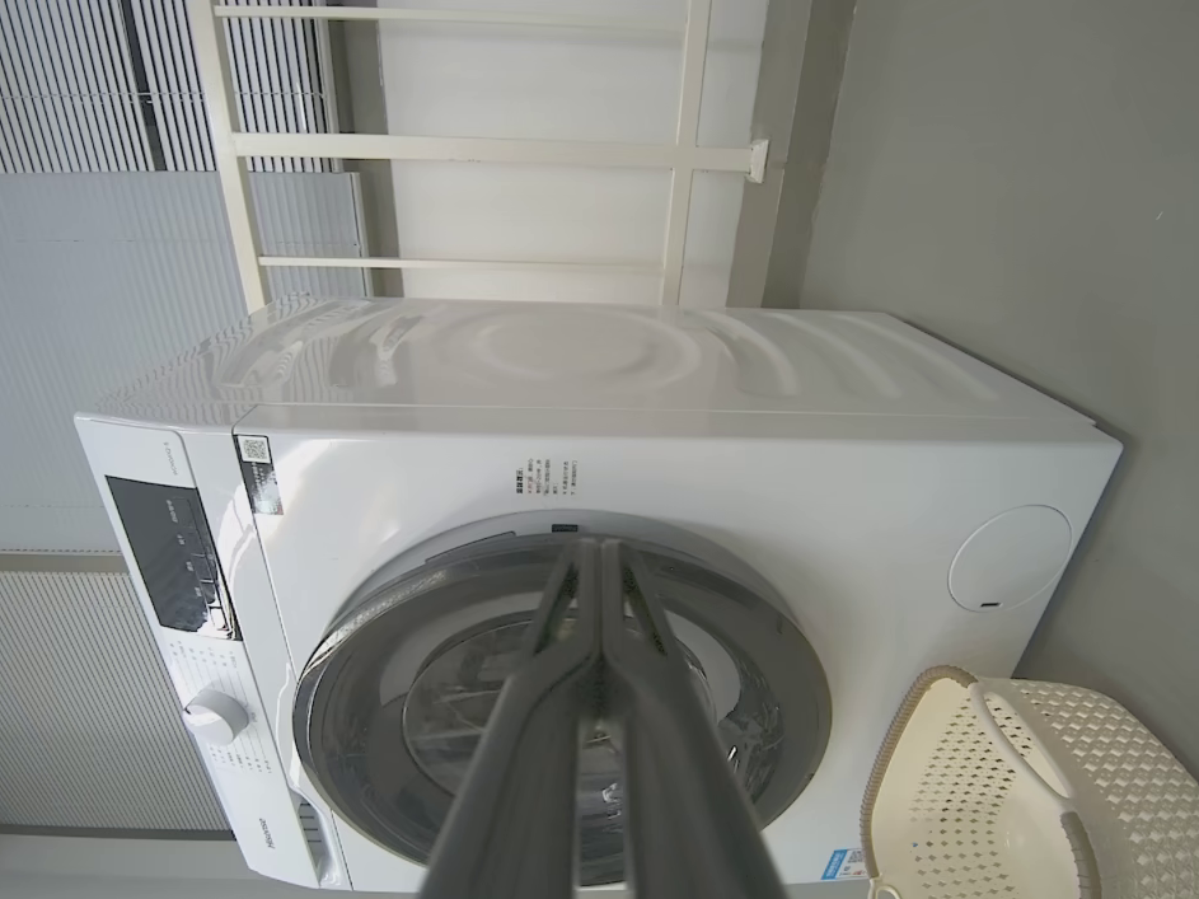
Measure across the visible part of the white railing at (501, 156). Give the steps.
True span ≈ 88.7 cm
Edges: (216, 156), (766, 156)
Span in pixels = 766 − 216 = 550 px
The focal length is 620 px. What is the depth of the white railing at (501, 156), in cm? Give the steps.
Depth = focal length × true span / span in pixels = 620 × 88.7 / 550 = 100.0 cm
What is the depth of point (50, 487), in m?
1.35
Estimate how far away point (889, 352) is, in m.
0.60
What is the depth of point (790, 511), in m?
0.46
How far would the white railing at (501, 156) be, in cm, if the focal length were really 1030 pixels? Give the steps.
Depth = focal length × true span / span in pixels = 1030 × 88.7 / 550 = 166.1 cm
